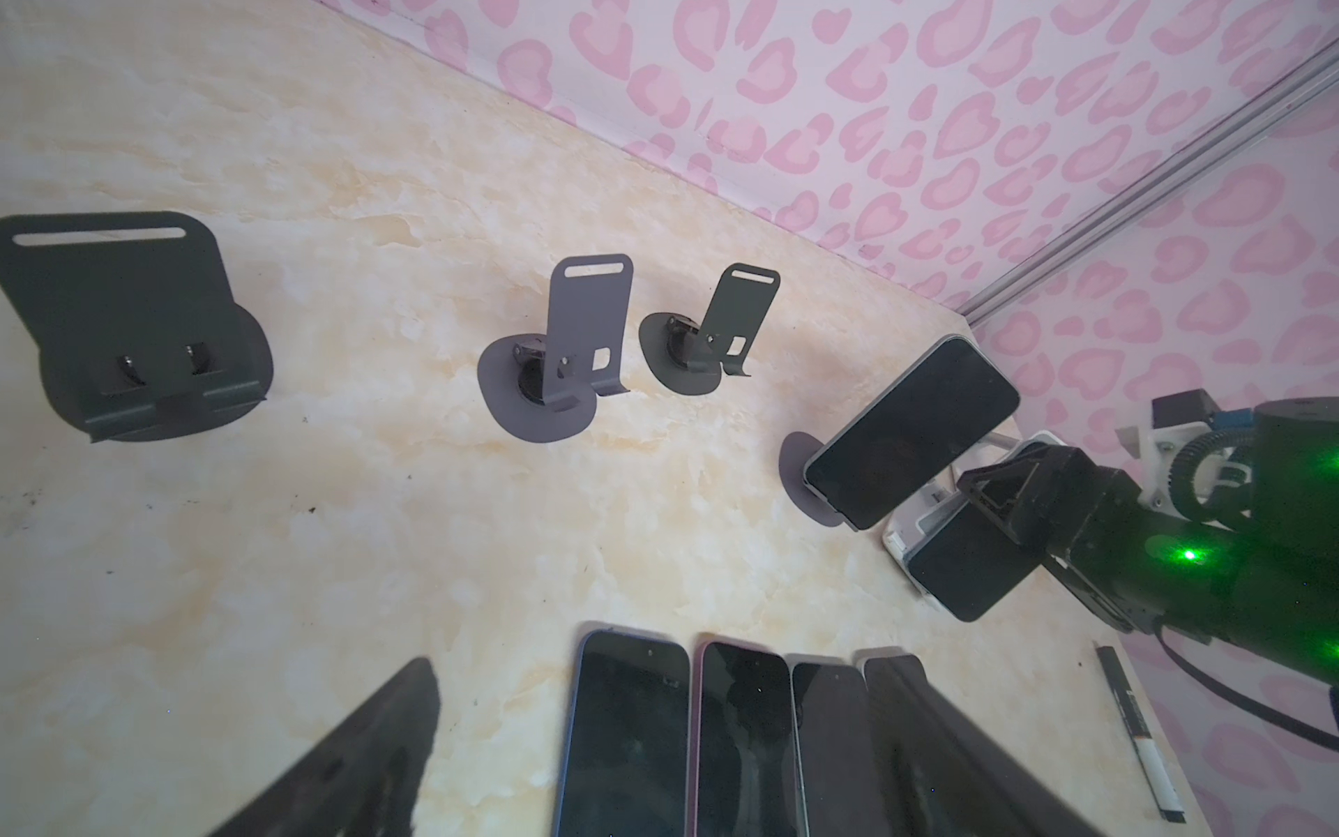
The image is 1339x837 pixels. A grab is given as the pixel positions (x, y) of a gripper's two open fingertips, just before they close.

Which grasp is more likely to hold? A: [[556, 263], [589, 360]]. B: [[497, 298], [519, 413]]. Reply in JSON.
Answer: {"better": "A", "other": "misses"}

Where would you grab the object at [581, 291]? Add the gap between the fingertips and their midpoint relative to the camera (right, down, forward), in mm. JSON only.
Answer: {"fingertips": [[529, 325], [634, 299]], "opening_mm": 77, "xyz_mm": [-39, -59, 277]}

